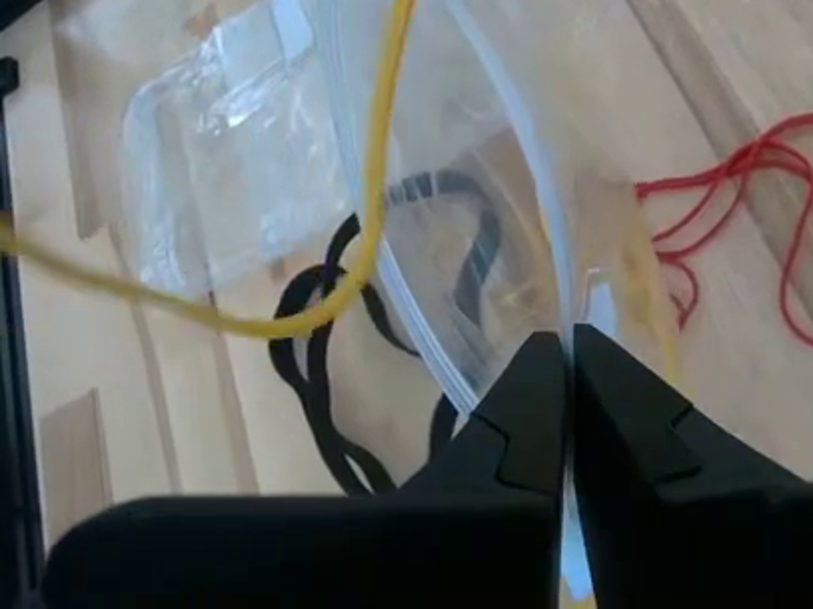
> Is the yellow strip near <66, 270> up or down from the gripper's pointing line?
Down.
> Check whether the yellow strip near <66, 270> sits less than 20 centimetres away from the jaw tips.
No.
